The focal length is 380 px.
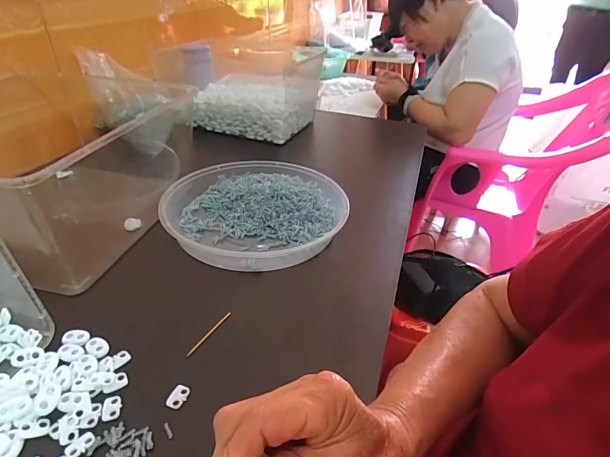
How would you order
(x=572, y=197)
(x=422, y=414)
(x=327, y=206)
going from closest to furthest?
(x=422, y=414)
(x=327, y=206)
(x=572, y=197)

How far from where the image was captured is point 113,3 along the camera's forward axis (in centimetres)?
75.6

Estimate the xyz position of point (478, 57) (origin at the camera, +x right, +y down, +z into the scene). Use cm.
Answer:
(51.2, -50.4, 111.0)

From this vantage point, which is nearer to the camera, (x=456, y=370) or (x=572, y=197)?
(x=456, y=370)

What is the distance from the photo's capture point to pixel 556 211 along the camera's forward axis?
1.791m

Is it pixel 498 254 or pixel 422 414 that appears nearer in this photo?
pixel 422 414

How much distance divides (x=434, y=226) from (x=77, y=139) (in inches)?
64.12

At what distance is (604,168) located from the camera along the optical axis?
1.684 metres

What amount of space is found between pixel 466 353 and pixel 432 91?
101.5 centimetres

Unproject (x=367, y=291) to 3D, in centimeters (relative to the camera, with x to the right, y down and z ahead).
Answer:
(6.8, 7.0, 41.2)

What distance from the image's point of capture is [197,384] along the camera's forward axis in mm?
311

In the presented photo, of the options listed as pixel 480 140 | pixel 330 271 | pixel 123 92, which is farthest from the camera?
pixel 480 140

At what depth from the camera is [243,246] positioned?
0.463 metres

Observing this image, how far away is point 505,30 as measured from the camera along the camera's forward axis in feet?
3.692

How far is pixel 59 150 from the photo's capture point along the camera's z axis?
2.189 ft

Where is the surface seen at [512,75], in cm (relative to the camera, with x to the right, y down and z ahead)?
(57.7, -42.6, 104.7)

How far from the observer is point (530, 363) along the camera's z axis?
0.821 ft

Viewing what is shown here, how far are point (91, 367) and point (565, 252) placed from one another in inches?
14.95

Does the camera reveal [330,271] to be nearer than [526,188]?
Yes

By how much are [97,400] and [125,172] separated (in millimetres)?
421

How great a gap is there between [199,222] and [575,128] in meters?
1.326

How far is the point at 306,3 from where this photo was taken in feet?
5.466

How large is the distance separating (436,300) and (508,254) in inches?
29.00
